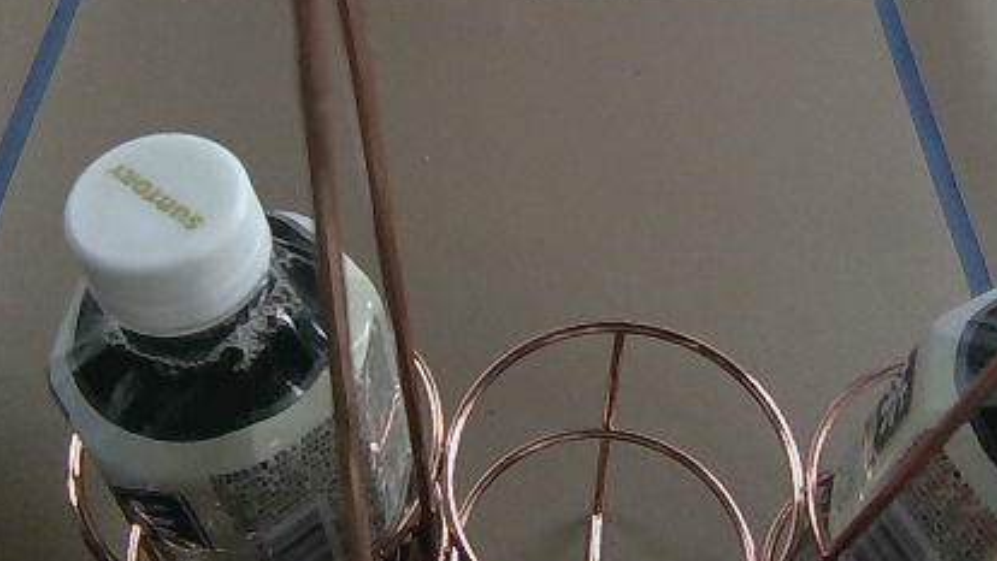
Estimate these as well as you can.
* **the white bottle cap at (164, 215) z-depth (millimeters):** 179
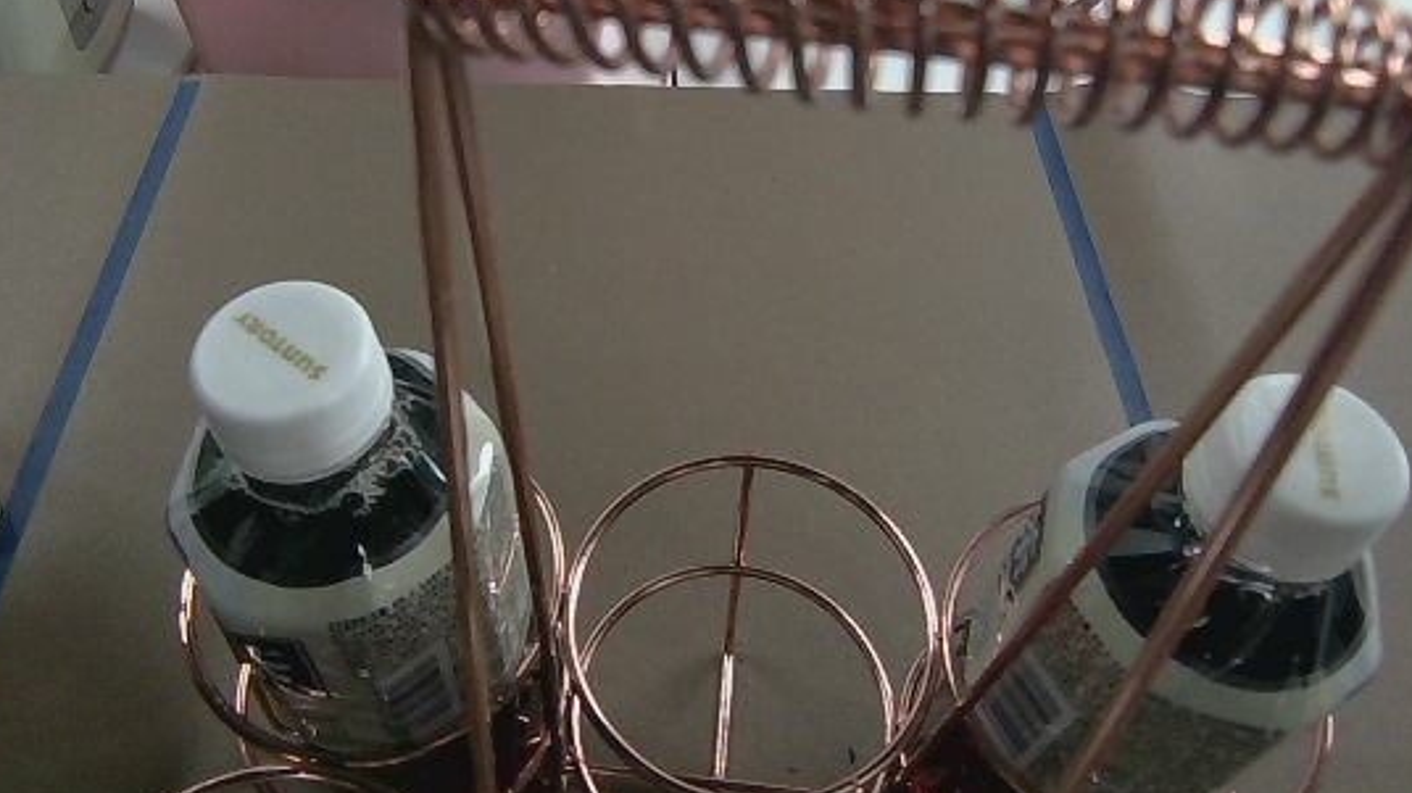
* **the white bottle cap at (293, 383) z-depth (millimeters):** 197
